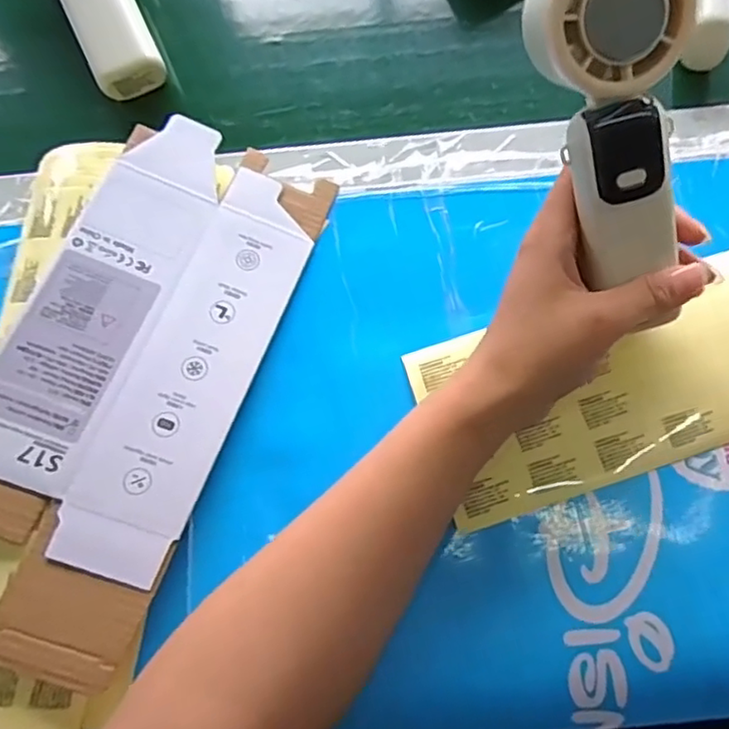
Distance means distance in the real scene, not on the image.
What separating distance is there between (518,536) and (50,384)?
245mm

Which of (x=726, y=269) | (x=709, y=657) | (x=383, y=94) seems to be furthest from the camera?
(x=383, y=94)

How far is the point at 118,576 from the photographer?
1.021ft

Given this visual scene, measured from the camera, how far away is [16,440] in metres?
0.323

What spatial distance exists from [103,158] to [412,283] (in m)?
0.188

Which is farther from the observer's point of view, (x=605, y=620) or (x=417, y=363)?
(x=417, y=363)

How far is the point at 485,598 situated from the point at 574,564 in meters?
0.048

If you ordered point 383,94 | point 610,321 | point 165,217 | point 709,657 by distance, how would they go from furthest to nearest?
point 383,94 > point 165,217 > point 709,657 > point 610,321

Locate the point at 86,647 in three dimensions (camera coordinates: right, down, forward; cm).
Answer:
(-12.3, 12.8, 30.2)

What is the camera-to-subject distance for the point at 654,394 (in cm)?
30.9

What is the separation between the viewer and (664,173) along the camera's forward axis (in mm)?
249

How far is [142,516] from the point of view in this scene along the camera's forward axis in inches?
12.52

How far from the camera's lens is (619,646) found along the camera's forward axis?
0.285 m

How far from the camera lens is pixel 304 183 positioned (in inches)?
14.72

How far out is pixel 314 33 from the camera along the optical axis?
0.429 meters

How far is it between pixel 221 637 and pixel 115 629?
3.13 inches

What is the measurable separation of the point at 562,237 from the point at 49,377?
0.260 metres

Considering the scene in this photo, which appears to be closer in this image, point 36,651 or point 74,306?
point 36,651

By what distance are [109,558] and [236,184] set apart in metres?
0.208

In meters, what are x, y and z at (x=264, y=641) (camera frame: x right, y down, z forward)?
(-0.037, 0.106, 0.246)

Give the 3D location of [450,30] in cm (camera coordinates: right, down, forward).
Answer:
(6.0, -22.9, 41.4)

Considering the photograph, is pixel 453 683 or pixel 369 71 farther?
pixel 369 71

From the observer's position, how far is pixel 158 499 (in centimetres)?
32.1
